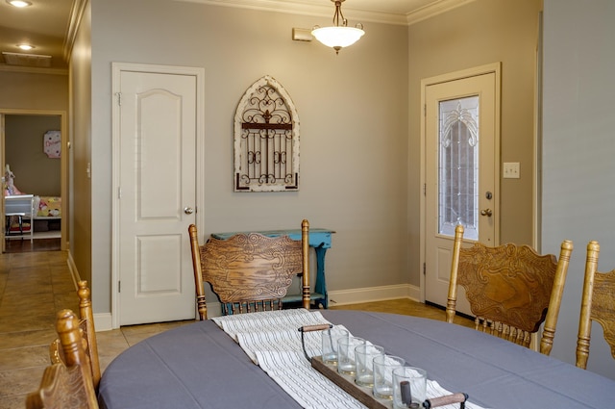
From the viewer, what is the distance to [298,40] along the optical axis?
5.18 meters

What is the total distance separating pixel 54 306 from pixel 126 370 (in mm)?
4396

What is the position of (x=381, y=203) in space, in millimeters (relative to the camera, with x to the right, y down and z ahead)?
(708, -9, 5594)

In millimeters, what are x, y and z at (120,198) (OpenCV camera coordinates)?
(-1499, -46, 4660)

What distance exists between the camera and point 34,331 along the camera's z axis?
180 inches

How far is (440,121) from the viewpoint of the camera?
5211mm

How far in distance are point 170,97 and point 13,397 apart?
2.55m

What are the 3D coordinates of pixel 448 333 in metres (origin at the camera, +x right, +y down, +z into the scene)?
(0.45, 0.41, 1.87)

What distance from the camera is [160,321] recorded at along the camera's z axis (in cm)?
481

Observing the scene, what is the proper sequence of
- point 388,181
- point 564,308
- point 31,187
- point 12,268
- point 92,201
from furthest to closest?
point 31,187 → point 12,268 → point 388,181 → point 92,201 → point 564,308

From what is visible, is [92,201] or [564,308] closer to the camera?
[564,308]

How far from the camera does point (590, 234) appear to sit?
2.77 meters

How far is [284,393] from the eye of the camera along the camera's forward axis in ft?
4.46

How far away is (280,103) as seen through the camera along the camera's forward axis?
5117mm

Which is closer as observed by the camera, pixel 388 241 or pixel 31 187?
pixel 388 241

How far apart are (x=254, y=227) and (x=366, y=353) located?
376 cm

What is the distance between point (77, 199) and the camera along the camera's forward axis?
649 cm

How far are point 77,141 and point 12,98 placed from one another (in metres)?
2.54

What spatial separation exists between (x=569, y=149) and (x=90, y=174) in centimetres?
358

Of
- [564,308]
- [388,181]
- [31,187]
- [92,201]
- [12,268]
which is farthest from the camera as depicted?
[31,187]

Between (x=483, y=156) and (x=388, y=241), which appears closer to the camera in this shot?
(x=483, y=156)

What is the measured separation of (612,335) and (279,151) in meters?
3.75

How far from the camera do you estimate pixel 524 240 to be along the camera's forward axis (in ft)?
14.4
